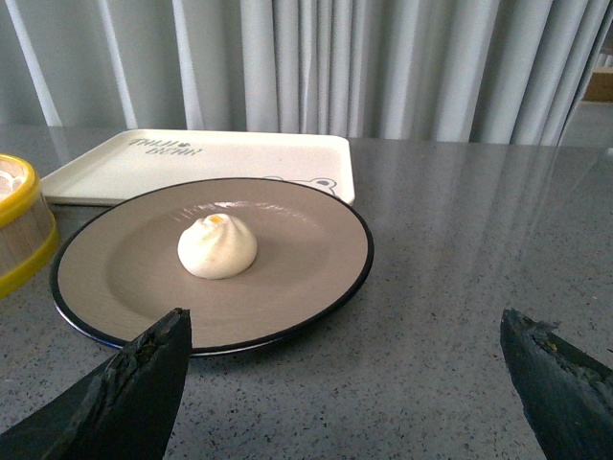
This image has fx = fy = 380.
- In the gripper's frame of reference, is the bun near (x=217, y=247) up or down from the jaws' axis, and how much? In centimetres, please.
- down: 7.3 centimetres
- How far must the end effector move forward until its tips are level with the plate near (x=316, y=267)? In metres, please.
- about 0.160 metres
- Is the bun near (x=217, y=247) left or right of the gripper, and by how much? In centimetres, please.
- left: 7.1 centimetres
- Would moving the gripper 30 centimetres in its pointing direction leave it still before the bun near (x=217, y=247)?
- nope
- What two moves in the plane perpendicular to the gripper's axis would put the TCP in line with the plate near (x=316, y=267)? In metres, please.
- left: 0.001 metres, down: 0.095 metres
